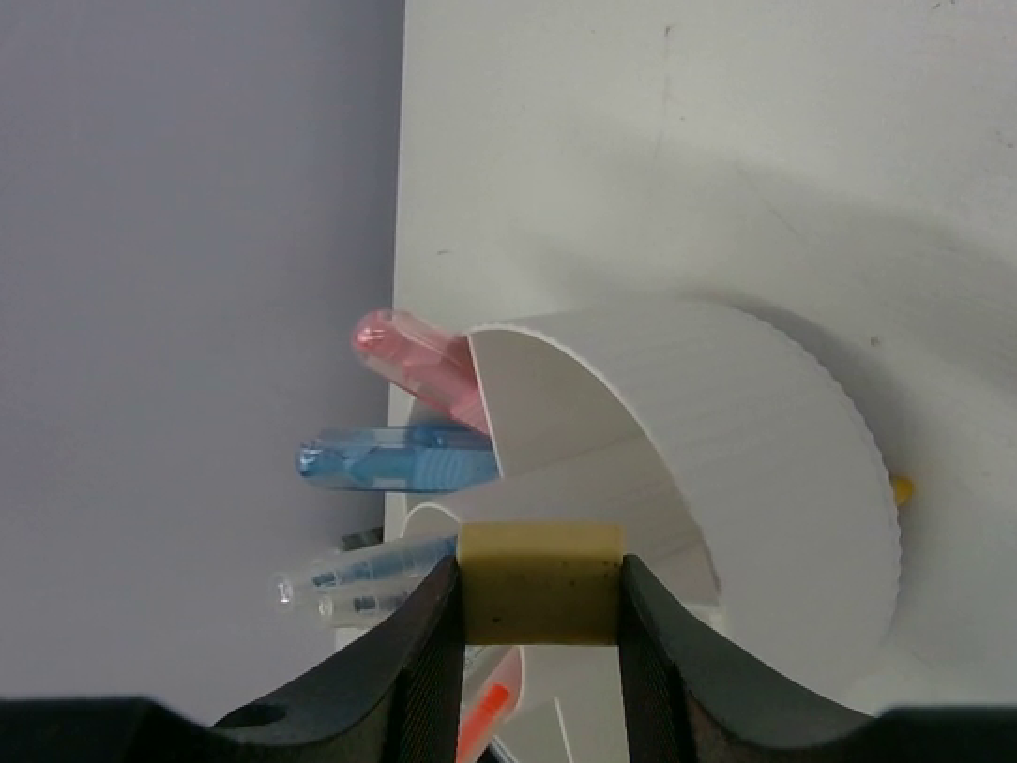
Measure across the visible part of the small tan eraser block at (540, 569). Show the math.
True size: about 2.3 cm
Opposite edges: (540, 523), (540, 643)
Size in the image = 643 - 523 = 120 px
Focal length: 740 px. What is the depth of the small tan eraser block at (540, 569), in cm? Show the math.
Distance from the camera = focal length * true size / size in the image = 740 * 2.3 / 120 = 14.2 cm
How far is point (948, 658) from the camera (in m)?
0.22
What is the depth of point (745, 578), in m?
0.15
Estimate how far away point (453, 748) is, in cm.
10.5
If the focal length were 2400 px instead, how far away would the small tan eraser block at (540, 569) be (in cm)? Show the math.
Distance from the camera = focal length * true size / size in the image = 2400 * 2.3 / 120 = 46.0 cm
